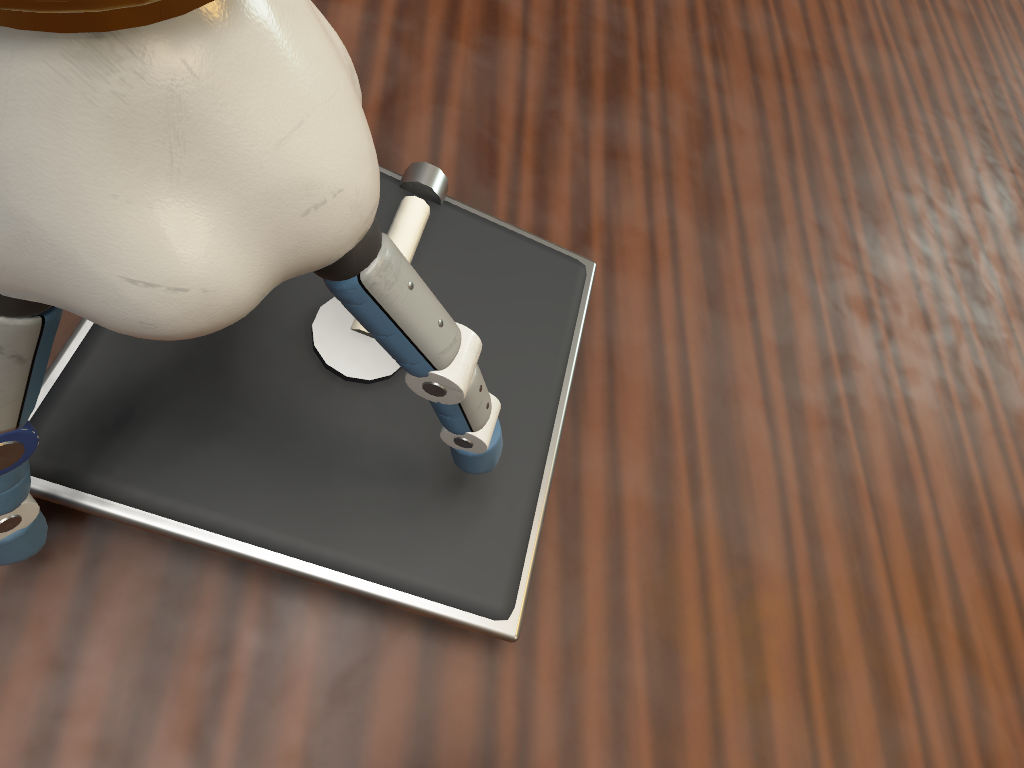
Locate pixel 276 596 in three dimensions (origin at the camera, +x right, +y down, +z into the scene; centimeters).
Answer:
(-8.5, 7.7, 24.4)

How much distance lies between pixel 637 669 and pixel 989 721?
199 millimetres

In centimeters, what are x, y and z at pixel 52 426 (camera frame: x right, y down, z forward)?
(-15.0, 1.4, 22.0)

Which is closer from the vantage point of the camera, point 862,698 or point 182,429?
point 182,429

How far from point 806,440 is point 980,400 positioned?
161mm

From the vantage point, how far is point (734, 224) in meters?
0.42

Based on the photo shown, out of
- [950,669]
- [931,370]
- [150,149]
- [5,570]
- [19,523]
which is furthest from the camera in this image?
[931,370]

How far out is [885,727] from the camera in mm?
313

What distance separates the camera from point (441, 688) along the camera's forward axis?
9.90 inches

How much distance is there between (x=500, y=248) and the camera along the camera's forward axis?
318mm

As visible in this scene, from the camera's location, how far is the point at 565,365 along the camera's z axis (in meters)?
0.31

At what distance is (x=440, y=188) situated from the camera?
31.2 cm

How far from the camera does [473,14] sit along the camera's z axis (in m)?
0.42

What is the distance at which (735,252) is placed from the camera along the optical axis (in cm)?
41.2

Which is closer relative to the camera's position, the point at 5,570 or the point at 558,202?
the point at 5,570

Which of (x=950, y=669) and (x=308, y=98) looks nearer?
(x=308, y=98)

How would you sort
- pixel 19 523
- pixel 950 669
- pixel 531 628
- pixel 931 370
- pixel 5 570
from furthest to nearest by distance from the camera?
pixel 931 370
pixel 950 669
pixel 531 628
pixel 5 570
pixel 19 523

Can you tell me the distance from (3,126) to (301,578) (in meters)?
0.17

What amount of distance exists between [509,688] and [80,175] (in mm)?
226

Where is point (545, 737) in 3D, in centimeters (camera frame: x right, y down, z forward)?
(1.3, 13.5, 25.7)

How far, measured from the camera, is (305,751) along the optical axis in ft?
0.75

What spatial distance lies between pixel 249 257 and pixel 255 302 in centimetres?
1.1

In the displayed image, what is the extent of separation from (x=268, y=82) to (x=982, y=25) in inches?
33.44
